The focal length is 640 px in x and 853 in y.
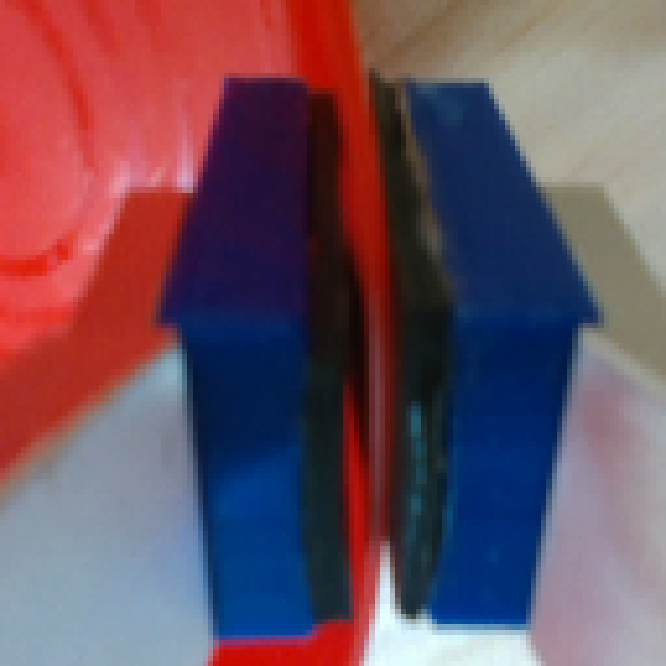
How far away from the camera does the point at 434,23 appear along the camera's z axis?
0.354ft

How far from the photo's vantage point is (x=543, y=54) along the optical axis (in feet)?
0.356

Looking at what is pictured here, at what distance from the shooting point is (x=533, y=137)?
0.113 meters

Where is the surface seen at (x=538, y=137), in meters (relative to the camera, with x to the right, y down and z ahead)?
(0.036, -0.025, 0.113)

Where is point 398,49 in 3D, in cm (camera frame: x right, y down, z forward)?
(1.1, -3.6, 10.9)

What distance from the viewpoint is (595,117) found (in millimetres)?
112

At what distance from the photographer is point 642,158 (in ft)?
0.375

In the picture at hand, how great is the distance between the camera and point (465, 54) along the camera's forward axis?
0.358 feet

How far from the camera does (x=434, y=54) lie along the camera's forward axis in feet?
0.359

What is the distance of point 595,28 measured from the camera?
0.106 metres

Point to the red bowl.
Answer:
(80,236)
